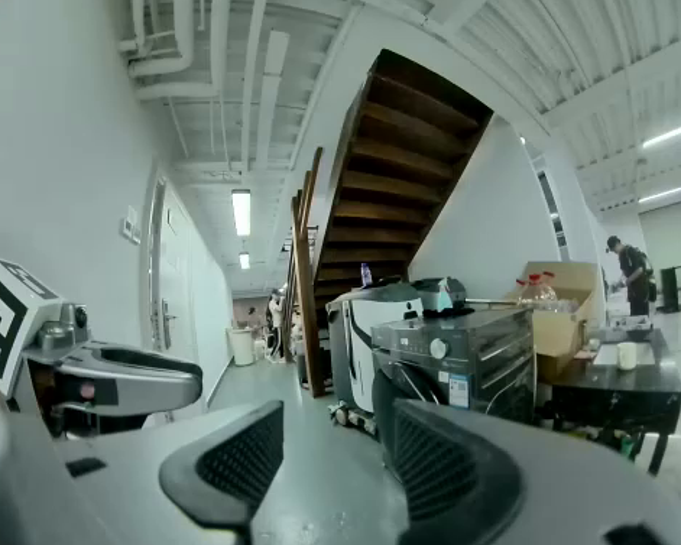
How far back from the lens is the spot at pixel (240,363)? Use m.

4.22 m.

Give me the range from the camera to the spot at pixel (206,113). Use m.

1.31 m.

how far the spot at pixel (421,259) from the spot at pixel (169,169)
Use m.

2.65 m.

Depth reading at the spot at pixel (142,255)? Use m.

1.04 m.

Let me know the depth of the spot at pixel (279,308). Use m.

4.14 m.

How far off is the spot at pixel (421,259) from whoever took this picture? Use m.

2.48 m.

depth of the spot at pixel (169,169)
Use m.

1.45 m.

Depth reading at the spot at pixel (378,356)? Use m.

1.01 m.

